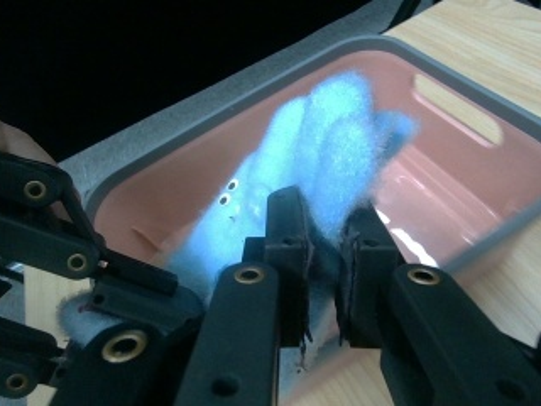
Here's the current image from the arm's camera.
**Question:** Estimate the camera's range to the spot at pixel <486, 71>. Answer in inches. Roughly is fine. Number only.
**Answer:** 14

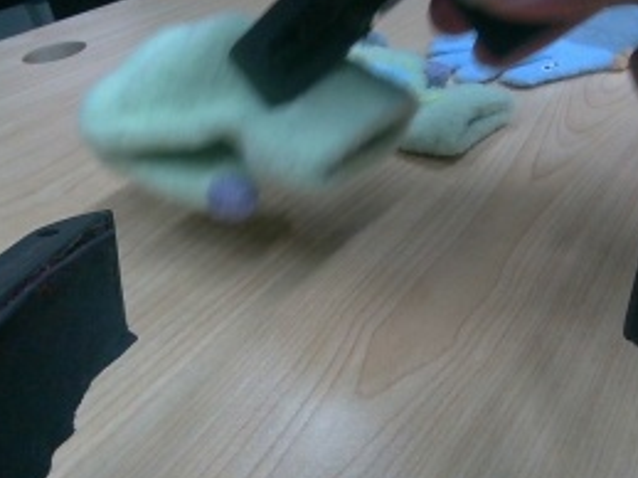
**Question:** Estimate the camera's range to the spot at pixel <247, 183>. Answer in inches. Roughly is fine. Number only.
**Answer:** 7

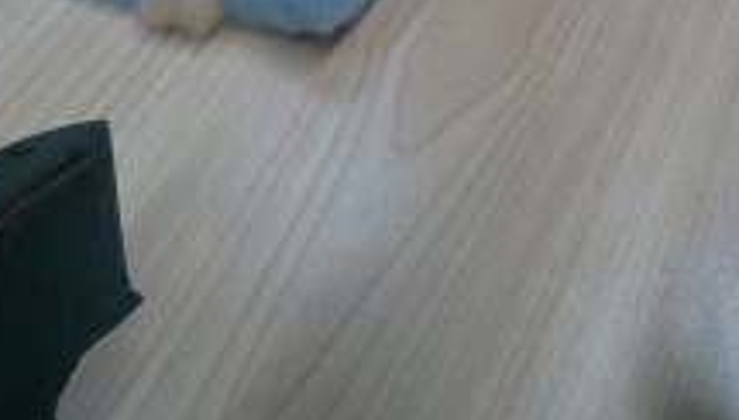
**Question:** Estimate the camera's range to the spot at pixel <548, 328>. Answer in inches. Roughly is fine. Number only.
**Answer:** 5

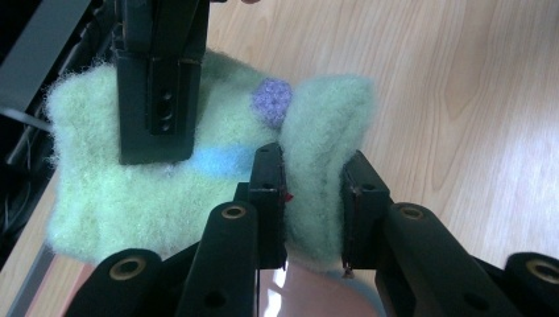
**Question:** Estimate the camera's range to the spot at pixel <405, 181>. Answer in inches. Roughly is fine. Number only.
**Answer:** 9

